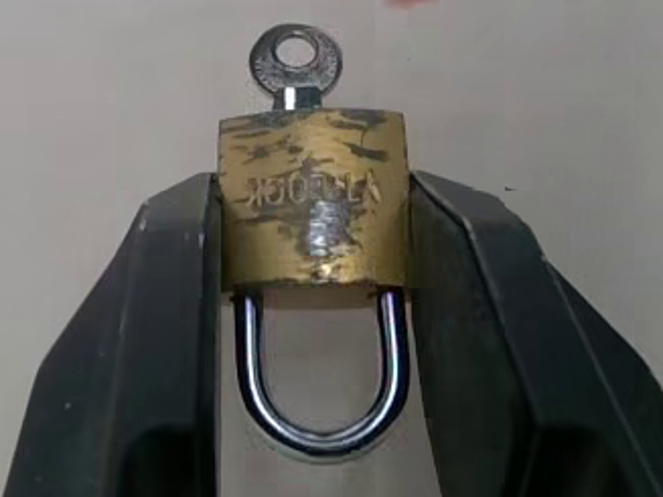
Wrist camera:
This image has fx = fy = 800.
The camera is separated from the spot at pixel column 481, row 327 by 7 cm.
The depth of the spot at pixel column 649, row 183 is 12 cm.
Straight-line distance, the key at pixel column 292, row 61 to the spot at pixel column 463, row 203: 4 cm.
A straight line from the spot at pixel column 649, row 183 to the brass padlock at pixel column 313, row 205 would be 5 cm long.
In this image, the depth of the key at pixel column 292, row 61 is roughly 12 cm.
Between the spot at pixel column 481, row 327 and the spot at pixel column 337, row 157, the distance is 3 cm.
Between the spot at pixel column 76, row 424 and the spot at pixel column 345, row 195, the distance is 4 cm.
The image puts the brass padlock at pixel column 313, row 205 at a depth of 9 cm.
